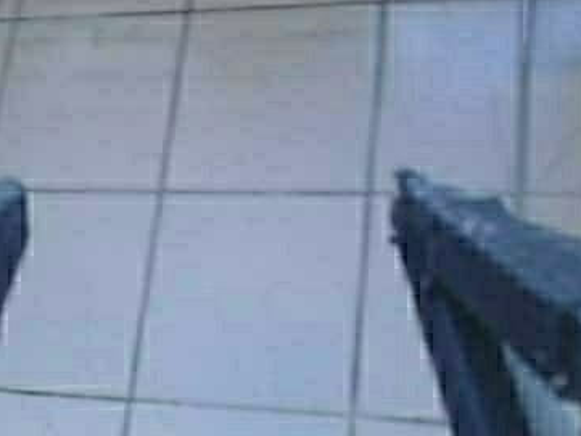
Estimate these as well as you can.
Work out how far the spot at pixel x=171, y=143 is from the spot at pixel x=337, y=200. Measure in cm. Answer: 24
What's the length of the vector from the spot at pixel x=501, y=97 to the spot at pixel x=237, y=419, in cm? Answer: 53
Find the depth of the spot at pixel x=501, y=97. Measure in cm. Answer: 134
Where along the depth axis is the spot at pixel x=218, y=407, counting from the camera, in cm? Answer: 129
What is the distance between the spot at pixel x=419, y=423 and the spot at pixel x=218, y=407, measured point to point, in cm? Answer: 24
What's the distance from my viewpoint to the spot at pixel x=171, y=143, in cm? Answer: 141
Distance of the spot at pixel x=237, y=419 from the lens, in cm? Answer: 129
